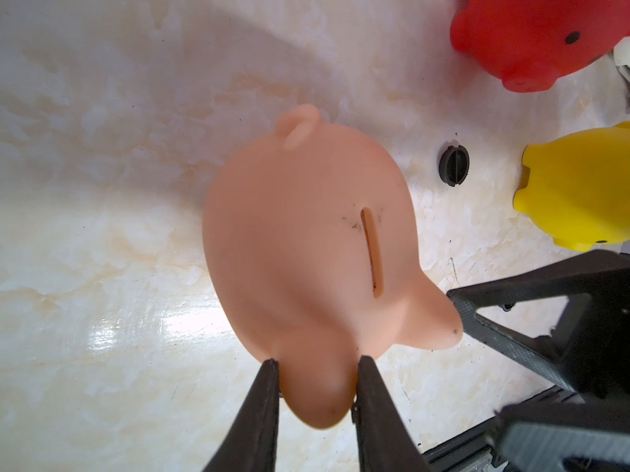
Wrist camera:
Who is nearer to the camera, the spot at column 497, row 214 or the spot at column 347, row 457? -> the spot at column 347, row 457
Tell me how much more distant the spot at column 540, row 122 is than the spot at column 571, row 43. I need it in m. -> 0.139 metres
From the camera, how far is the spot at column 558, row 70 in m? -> 0.181 metres
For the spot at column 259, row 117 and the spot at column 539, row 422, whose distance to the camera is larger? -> the spot at column 259, row 117
